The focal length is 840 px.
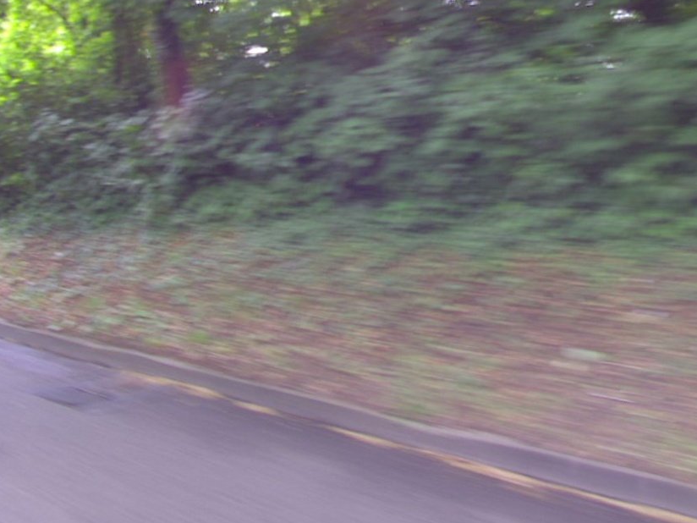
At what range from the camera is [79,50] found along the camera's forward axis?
16.5m

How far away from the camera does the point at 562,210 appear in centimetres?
695

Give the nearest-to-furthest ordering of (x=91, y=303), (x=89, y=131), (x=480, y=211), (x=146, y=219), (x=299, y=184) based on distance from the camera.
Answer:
(x=480, y=211)
(x=91, y=303)
(x=299, y=184)
(x=146, y=219)
(x=89, y=131)

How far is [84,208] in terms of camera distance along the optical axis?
12.5 metres

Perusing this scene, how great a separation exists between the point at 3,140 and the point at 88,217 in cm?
316

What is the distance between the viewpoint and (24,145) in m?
14.9

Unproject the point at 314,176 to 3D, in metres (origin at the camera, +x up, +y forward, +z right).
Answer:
(0.98, 10.00, -0.39)

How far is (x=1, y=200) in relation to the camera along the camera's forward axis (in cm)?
1500

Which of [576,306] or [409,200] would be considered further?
[409,200]

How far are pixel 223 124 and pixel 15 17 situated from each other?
732cm

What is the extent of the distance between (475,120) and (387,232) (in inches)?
55.8

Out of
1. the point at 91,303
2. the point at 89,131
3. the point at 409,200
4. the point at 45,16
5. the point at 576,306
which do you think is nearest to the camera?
the point at 576,306

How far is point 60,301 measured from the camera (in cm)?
995

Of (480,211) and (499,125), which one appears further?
(499,125)

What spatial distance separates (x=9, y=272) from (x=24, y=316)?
2.60 meters

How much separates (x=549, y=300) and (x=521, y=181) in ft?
5.26

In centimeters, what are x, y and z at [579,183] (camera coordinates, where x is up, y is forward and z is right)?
(64, 693, 194)

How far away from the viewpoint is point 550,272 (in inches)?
259

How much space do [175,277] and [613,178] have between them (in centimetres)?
476

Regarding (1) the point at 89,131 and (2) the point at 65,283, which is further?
(1) the point at 89,131

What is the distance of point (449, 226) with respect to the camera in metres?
7.81

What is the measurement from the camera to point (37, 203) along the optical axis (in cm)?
1428

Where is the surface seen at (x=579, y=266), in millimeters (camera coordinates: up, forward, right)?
(-38, 6432, 1790)
